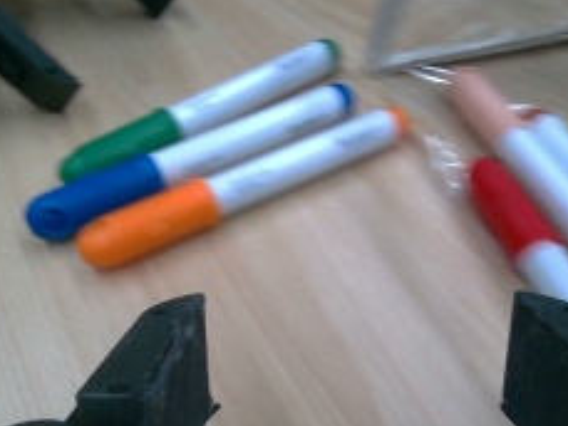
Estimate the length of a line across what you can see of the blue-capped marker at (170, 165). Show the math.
Real size ≈ 13.4 cm
Endpoints: (30, 226), (351, 87)
Size in the image = sqrt((351 - 30)^2 + (226 - 87)^2) = 350 px
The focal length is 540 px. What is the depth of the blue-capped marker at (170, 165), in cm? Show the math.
Depth = focal length * real size / size in the image = 540 * 13.4 / 350 = 20.7 cm
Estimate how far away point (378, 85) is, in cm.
24.7
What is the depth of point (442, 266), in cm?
18.9
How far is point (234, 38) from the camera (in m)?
0.267
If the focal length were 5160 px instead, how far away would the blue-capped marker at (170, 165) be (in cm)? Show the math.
Depth = focal length * real size / size in the image = 5160 * 13.4 / 350 = 197.6 cm
